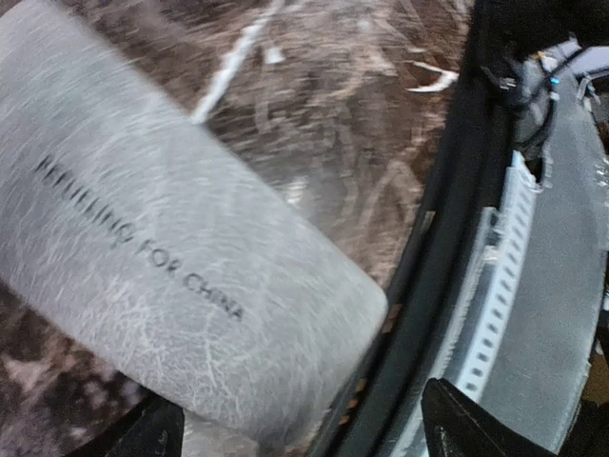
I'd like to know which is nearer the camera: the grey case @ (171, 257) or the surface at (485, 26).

the grey case @ (171, 257)

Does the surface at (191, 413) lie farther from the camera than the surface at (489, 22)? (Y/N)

N

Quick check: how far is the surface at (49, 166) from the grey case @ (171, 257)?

roughly 3.9 cm

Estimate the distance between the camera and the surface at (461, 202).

roughly 18.1 cm

